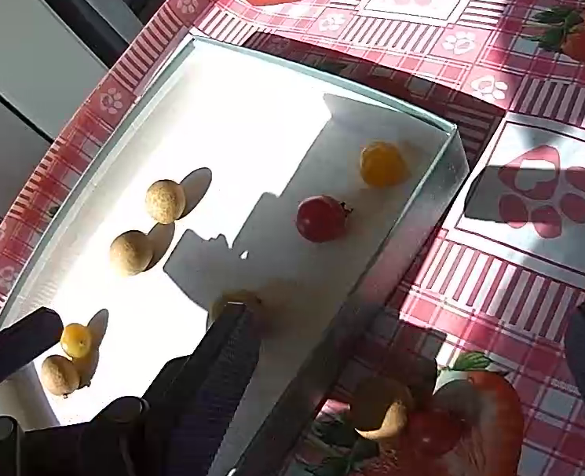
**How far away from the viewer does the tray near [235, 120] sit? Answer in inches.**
Maybe 11.5 in.

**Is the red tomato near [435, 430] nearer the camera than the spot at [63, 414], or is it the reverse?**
The red tomato near [435, 430] is nearer the lens.

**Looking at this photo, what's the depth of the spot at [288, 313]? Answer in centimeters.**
Looks like 22.2 cm.

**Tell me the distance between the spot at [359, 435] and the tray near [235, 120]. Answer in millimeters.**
They're about 196 mm apart.

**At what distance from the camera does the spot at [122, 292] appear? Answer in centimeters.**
Roughly 28.0 cm.

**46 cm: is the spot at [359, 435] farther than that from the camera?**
No.

